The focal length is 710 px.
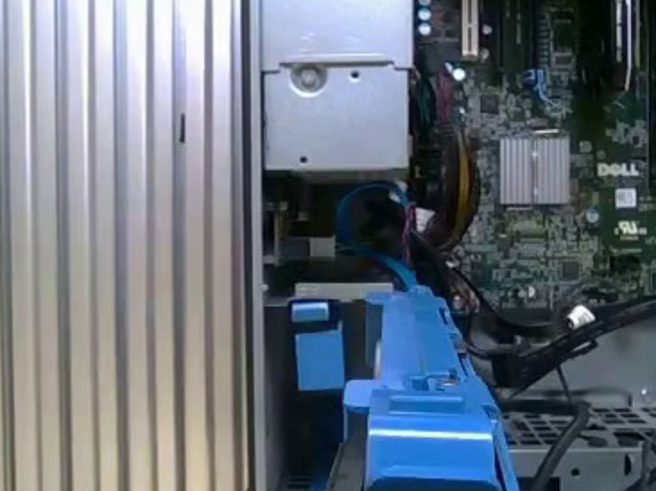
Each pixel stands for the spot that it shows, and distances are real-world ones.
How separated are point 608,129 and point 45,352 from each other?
39.9 centimetres

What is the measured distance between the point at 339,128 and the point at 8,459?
351mm

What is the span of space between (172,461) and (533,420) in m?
0.24

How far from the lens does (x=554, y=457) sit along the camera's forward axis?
0.878 ft

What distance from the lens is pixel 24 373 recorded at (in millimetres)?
486

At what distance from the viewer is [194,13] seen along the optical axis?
475 mm

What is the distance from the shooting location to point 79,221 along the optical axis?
0.48 metres

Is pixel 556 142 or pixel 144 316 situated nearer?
pixel 556 142

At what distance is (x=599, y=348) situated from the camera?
459 mm

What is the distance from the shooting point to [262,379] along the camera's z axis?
0.31 m

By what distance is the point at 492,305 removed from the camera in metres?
0.45

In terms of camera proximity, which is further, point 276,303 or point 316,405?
point 316,405

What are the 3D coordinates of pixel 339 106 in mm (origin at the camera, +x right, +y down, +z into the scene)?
(5, -60, 307)

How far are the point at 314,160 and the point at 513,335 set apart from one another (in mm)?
207

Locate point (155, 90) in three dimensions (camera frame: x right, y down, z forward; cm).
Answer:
(-11.5, -10.4, 47.9)

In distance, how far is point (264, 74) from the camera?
31.0 cm

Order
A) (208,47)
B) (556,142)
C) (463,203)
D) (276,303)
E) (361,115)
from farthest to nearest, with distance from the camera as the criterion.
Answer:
(208,47)
(556,142)
(463,203)
(276,303)
(361,115)

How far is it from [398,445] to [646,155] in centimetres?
39.0

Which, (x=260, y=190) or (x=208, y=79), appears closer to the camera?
(x=260, y=190)

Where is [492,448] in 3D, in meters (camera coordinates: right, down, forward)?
(0.026, 0.032, 0.109)

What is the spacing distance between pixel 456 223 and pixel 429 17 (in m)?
0.14

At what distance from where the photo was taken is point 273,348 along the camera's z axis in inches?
13.86

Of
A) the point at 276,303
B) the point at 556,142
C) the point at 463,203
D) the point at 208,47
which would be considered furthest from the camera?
the point at 208,47
